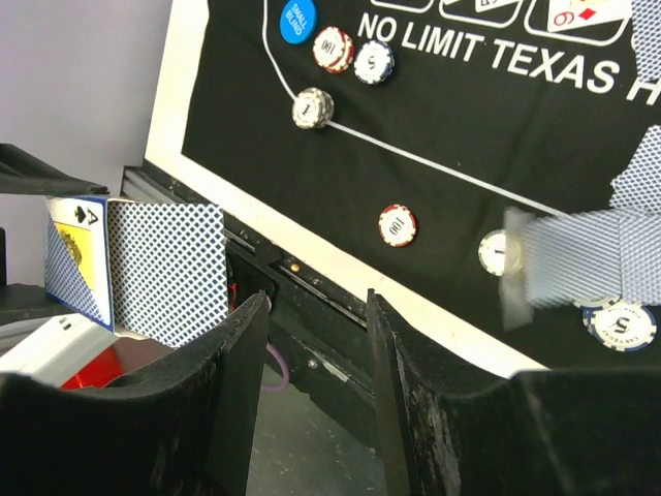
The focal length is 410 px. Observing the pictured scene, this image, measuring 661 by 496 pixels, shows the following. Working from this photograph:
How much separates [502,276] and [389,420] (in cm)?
29.0

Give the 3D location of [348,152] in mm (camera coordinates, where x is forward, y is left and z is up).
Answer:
(437, -17, 105)

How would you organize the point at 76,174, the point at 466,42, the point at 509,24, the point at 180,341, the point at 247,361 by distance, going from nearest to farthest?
the point at 247,361 → the point at 180,341 → the point at 509,24 → the point at 466,42 → the point at 76,174

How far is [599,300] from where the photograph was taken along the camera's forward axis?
30.6 cm

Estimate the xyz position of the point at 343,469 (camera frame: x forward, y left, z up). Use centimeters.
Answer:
(48.7, -1.2, -26.5)

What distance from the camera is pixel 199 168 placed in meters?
0.58

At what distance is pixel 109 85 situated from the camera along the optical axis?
2.027 feet

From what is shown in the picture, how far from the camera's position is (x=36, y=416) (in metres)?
0.04

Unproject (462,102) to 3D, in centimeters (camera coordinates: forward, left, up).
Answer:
(36.3, -11.6, 13.3)

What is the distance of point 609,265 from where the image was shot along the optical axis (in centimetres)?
30.2

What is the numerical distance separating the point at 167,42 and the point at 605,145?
58.6 centimetres

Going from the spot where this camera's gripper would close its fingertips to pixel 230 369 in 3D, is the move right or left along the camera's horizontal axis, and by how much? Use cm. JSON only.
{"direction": "left", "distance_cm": 1.8}

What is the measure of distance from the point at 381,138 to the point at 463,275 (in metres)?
0.16

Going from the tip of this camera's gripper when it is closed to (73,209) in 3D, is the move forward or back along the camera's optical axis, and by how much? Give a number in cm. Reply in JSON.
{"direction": "forward", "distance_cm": 5.6}

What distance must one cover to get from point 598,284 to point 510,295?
6.9 cm

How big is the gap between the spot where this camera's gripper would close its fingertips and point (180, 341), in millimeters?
62

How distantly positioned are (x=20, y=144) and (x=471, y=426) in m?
0.71

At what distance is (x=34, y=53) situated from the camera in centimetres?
53.0

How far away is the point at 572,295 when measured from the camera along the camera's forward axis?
31.8 cm

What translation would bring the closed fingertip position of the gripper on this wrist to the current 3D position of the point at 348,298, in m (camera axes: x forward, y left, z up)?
(0.311, -0.023, -0.035)

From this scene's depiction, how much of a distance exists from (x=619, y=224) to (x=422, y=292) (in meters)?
0.17

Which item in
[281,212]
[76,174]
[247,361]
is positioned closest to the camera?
[247,361]

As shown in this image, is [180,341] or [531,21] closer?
[180,341]

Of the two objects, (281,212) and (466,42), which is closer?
(466,42)

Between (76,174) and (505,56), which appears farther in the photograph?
(76,174)

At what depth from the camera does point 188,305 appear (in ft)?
0.53

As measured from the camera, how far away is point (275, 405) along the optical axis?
0.54 metres
